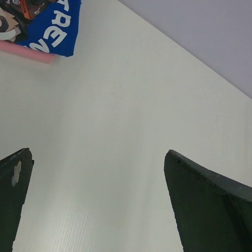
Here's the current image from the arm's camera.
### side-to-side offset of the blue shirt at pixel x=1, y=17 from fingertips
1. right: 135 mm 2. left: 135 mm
2

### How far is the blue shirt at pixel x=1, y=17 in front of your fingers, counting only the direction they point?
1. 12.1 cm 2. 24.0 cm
2

